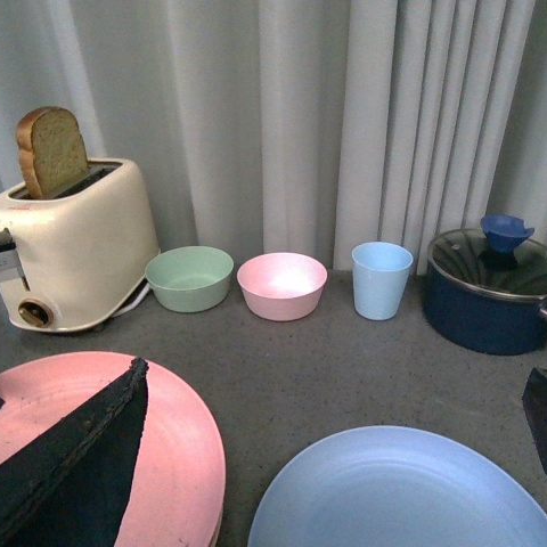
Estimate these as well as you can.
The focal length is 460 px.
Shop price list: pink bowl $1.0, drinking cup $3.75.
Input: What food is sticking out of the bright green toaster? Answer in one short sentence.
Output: The toaster is cream, not bright green, and a slice of bread is sticking out of it.
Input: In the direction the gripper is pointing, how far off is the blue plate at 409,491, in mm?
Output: Around 156 millimeters to go.
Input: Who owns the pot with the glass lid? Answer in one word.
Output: Unknown
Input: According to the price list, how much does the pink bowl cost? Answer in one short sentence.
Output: The pink bowl costs $1.0.
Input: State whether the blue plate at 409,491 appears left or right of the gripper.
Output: Right, judging by the image.
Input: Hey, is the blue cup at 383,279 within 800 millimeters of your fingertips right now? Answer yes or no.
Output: yes
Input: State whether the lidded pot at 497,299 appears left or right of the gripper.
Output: Right, no doubt.
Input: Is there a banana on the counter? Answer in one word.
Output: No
